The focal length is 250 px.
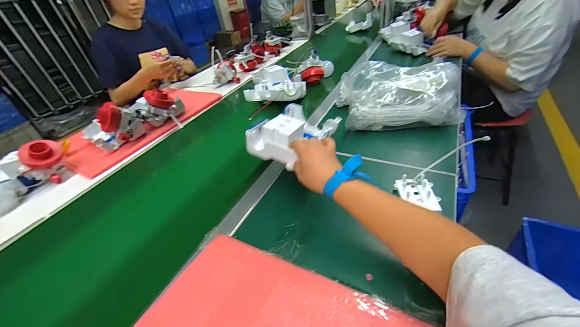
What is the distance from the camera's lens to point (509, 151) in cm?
115.7

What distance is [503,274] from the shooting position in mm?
231

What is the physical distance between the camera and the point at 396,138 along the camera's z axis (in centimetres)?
66.9

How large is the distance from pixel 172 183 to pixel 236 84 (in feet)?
1.642

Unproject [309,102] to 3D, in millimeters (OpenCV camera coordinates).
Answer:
(75, -227, 945)

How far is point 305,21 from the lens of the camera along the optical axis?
1527 millimetres

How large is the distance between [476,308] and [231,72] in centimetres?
108.6

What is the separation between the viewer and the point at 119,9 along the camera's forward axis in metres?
1.018

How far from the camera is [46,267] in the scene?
524 mm

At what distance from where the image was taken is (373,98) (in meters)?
0.641

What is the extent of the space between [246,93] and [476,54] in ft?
2.904

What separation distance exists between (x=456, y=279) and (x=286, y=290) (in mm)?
213

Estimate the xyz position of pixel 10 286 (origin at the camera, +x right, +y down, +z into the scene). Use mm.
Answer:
(-516, 227, 465)

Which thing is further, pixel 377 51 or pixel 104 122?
pixel 377 51

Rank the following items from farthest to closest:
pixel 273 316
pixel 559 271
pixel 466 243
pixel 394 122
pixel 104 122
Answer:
pixel 559 271 > pixel 104 122 > pixel 394 122 > pixel 273 316 > pixel 466 243

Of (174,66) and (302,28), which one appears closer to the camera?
(174,66)

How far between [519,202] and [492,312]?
1412 mm

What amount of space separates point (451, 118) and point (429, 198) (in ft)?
0.991

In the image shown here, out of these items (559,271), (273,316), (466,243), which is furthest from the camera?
(559,271)

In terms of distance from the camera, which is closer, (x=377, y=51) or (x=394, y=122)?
(x=394, y=122)

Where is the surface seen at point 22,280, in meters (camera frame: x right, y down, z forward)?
(-0.513, 0.224, 0.483)

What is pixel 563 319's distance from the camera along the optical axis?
0.177 m

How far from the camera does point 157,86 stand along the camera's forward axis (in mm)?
1203
